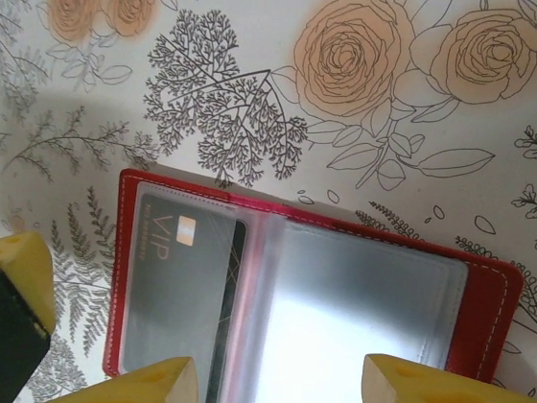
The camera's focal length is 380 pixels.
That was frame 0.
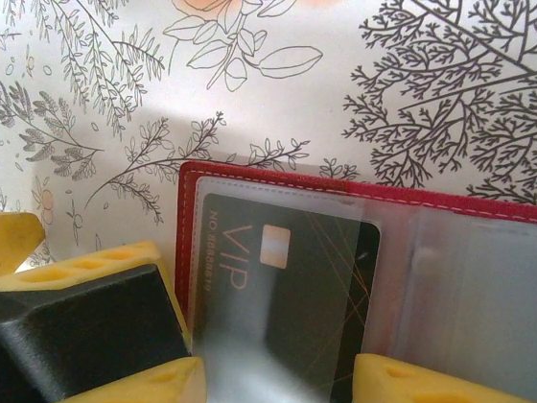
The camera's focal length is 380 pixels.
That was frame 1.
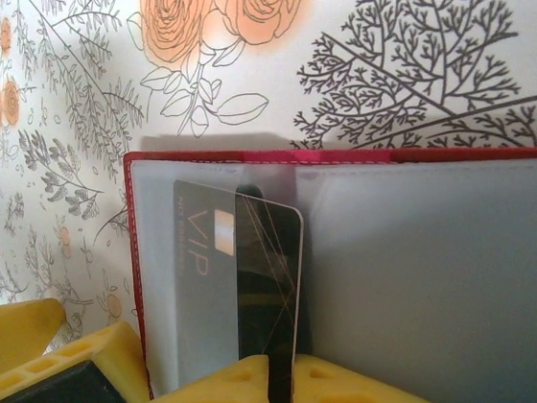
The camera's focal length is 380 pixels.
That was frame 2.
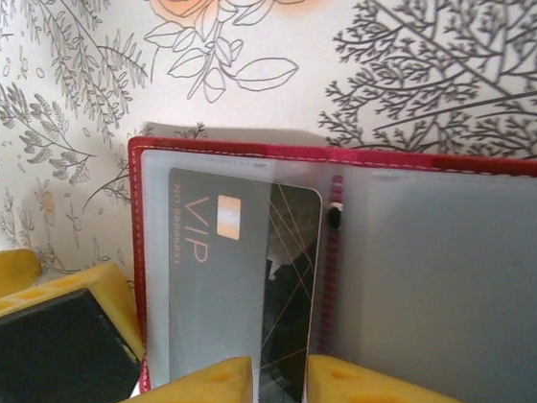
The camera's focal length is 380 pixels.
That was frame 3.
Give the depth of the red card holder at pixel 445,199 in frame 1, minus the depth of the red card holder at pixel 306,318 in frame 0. -5.4 centimeters
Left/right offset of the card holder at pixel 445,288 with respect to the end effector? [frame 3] right: 3.4 centimeters
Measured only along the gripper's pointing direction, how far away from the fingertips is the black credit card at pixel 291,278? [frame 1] roughly 2.0 centimeters
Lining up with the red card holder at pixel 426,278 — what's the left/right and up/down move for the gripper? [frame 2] right: 2.9 centimeters; up: 3.1 centimeters
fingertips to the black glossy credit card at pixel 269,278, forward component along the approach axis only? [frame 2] roughly 1.2 centimeters
